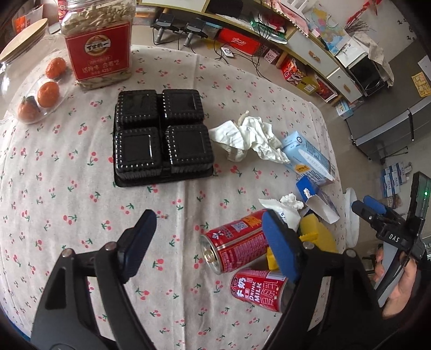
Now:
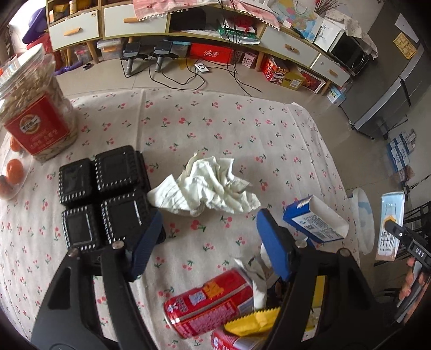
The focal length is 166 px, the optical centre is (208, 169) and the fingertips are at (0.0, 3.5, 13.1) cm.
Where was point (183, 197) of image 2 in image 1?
[241, 137]
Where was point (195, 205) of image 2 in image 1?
[246, 147]
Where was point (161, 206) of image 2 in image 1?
[221, 142]
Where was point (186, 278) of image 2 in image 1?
[221, 215]
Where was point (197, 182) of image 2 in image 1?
[249, 130]
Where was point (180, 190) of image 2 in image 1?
[240, 131]
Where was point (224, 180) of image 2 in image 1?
[267, 135]
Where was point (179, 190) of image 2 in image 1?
[239, 131]
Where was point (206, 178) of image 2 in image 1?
[256, 130]
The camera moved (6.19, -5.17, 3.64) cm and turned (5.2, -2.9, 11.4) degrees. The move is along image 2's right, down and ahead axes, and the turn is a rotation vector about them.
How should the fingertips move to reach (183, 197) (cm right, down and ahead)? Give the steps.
Match in image 1: (241, 137)
Lens distortion: small
Without the rotation = (241, 137) rotated by (-5.2, 2.9, -11.4) degrees = (244, 145)
Disparity in x = 244 - 183 = 61 px
Pixels from centre = 244 - 208 = 36 px
Depth = (focal length * move right - pixels from centre * move ahead) / disparity = (166 * 6.19 - 36 * 3.64) / 61 = (1027.54 - 131.04) / 61 = 896.5 / 61 = 14.7 cm
Right of the camera = (x - centre x) * depth / focal length = (183 - 208) * 14.7 / 166 = -2.2 cm
Down from the camera = (y - centre y) * depth / focal length = (197 - 169) * 14.7 / 166 = 2.5 cm
Offset = (right, down, depth) - fingertips = (-2.2, 2.5, 14.7) - (0.0, 3.5, 13.1) = (-2.2, -1.0, 1.6) cm
Would the fingertips close on that exact spot? no
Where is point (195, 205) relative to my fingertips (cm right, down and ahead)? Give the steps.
Match in image 1: (246, 147)
Lens distortion: small
Without the rotation = (246, 147) rotated by (-5.2, 2.9, -11.4) degrees = (251, 154)
Disparity in x = 251 - 195 = 56 px
Pixels from centre = 251 - 208 = 43 px
Depth = (focal length * move right - pixels from centre * move ahead) / disparity = (166 * 6.19 - 43 * 3.64) / 56 = (1027.54 - 156.52) / 56 = 871.02 / 56 = 15.6 cm
Right of the camera = (x - centre x) * depth / focal length = (195 - 208) * 15.6 / 166 = -1.2 cm
Down from the camera = (y - centre y) * depth / focal length = (205 - 169) * 15.6 / 166 = 3.4 cm
Offset = (right, down, depth) - fingertips = (-1.2, 3.4, 15.6) - (0.0, 3.5, 13.1) = (-1.2, -0.1, 2.5) cm
Would the fingertips close on that exact spot? no
